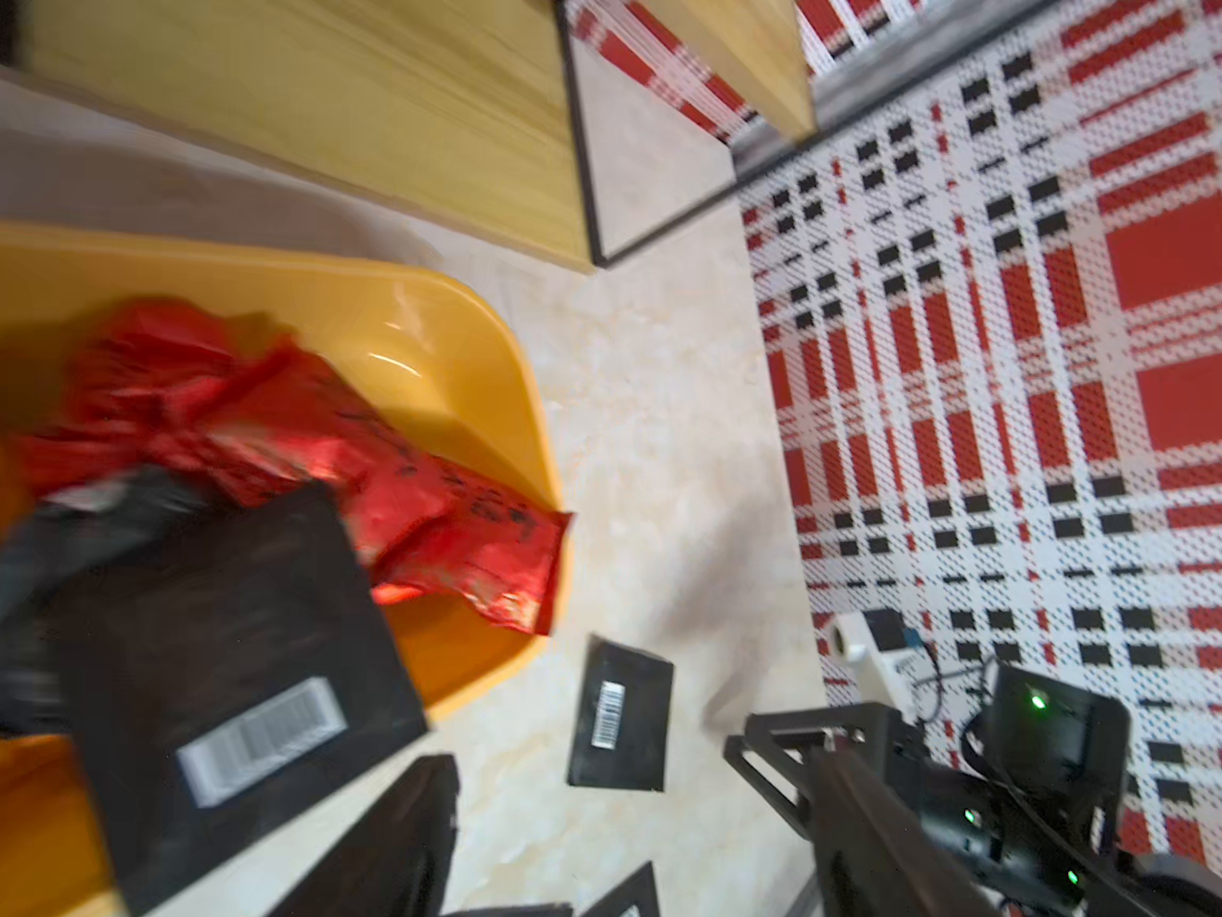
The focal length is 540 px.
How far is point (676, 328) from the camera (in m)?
0.476
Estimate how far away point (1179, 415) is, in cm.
44.3
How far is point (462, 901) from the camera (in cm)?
26.2
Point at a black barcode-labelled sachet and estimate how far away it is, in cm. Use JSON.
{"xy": [295, 719], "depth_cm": 17.4}
